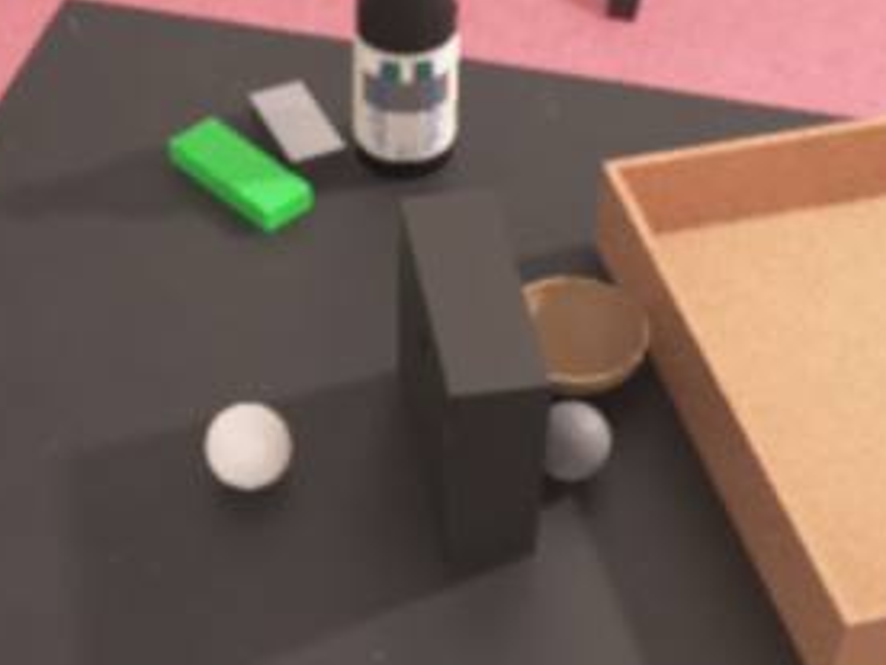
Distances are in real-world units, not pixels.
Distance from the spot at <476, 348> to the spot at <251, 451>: 13.9 centimeters
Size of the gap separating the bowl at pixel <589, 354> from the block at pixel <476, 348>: 0.6 centimeters
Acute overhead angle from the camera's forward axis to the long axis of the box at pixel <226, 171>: 46°
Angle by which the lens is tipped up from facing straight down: 46°
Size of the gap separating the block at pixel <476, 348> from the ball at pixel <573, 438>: 0.9 centimeters
